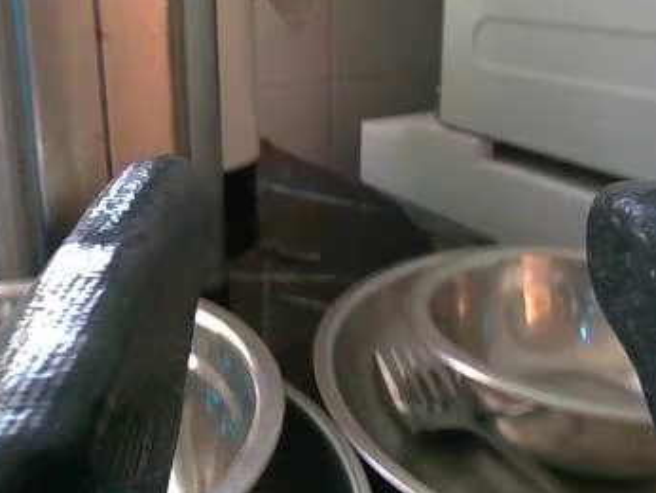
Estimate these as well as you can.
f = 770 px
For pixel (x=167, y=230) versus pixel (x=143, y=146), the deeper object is pixel (x=143, y=146).
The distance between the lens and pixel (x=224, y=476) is 18.5 cm.
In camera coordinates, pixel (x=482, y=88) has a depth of 50.3 cm.
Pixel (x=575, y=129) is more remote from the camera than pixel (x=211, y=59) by 10.4 cm.
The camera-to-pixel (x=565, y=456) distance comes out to 22.4 cm.
